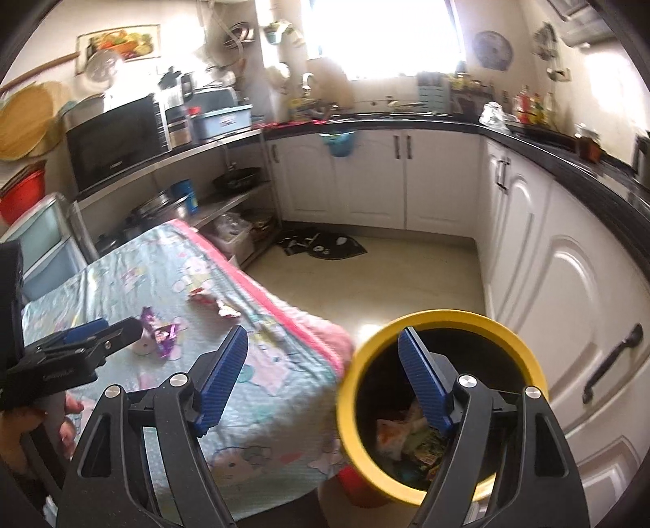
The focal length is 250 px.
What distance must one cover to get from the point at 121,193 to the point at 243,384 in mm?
1337

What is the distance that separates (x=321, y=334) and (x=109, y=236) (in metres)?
1.255

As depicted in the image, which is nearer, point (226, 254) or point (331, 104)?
point (226, 254)

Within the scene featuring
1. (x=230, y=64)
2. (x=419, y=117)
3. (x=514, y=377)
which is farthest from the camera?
(x=230, y=64)

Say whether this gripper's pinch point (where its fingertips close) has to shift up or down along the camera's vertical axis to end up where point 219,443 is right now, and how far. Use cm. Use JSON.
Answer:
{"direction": "down", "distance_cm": 12.8}

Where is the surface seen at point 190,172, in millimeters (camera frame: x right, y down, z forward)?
(-850, -604, 1355)

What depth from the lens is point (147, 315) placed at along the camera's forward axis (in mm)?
279

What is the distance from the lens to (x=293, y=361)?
0.252 metres

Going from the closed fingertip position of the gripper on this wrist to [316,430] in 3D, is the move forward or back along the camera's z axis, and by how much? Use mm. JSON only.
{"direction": "forward", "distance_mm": 98}

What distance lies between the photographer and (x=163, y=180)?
119.4 cm

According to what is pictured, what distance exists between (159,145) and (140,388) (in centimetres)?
88.4

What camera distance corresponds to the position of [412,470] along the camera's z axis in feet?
0.958

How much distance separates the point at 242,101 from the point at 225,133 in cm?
43.8

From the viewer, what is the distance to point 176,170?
1.262 metres

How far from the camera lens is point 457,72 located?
1096 millimetres

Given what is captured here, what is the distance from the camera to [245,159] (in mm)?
1541

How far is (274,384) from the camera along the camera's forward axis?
23.0 centimetres

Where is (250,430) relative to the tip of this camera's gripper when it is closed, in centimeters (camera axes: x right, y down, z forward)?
(-6.8, 11.6, 5.8)

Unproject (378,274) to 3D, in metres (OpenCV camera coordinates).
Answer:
(0.287, 0.040, 1.272)

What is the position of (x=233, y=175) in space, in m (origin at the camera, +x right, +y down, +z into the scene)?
(-0.568, -0.580, 1.437)

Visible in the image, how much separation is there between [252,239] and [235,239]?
0.560 ft

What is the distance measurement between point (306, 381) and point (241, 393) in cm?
7.0

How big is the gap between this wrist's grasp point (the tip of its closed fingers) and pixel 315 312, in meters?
0.995

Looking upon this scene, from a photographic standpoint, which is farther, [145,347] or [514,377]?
[145,347]

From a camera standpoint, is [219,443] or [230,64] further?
[230,64]

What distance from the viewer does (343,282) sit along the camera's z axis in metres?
1.263

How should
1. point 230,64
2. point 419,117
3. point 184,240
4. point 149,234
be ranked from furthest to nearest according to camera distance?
point 230,64
point 419,117
point 149,234
point 184,240
